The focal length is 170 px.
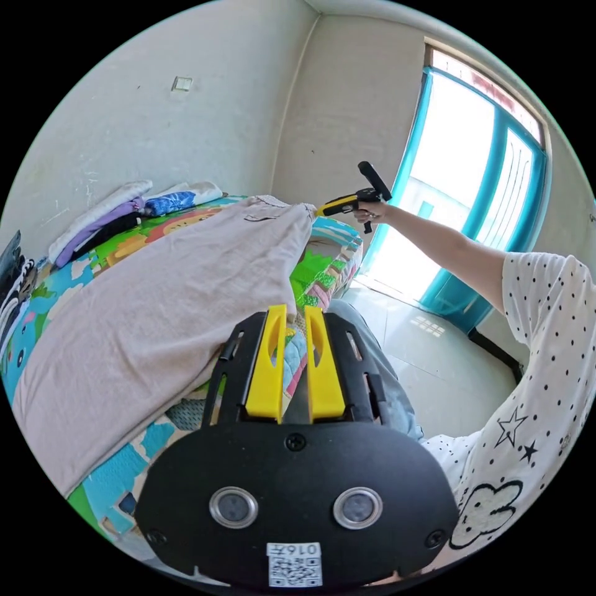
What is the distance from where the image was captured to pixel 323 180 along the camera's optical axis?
143.4 centimetres

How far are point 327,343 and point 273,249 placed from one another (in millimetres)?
309

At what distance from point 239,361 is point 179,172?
134.8cm

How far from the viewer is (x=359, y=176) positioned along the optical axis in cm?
128.1

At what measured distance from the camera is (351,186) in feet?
4.458

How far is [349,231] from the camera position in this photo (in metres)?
0.631

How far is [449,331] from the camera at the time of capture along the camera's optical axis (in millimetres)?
1364

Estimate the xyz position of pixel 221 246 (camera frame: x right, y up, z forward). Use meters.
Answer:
(-0.176, 0.130, 0.359)

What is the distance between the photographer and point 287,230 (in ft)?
1.371

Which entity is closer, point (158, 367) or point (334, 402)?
point (334, 402)

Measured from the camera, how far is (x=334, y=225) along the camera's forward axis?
652 millimetres

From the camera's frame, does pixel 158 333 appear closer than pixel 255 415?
No

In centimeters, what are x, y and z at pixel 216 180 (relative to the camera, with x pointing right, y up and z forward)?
(-64.7, 95.7, 107.0)

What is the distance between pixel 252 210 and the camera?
511 mm

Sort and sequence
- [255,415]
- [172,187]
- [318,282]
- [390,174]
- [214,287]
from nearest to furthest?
1. [255,415]
2. [214,287]
3. [318,282]
4. [172,187]
5. [390,174]

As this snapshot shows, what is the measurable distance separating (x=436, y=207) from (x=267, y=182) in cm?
168.0

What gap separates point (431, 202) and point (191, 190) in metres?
1.835

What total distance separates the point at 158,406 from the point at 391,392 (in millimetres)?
416

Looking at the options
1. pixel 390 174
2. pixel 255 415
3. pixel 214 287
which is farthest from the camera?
pixel 390 174

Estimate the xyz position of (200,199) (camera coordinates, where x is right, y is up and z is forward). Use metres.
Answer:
(-0.499, 0.522, 0.698)

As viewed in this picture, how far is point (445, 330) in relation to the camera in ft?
4.472

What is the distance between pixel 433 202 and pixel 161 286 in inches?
75.51

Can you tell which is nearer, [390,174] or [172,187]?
[172,187]
